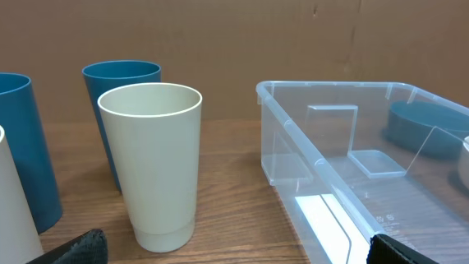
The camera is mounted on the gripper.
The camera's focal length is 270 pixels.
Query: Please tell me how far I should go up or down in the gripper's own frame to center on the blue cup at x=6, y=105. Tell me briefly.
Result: Target offset 0.4 centimetres up.
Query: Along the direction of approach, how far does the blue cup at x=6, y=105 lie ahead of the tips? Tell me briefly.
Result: Roughly 15.4 centimetres.
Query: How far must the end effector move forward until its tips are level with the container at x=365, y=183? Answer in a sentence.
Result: It's 28.6 centimetres.
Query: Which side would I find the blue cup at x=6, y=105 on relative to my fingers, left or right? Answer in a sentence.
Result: I'm going with left.
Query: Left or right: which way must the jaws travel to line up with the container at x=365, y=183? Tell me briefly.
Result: Should be right.
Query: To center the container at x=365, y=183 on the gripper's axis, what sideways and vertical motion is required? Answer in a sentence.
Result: The gripper should go 20.0 centimetres right and 16.4 centimetres down.
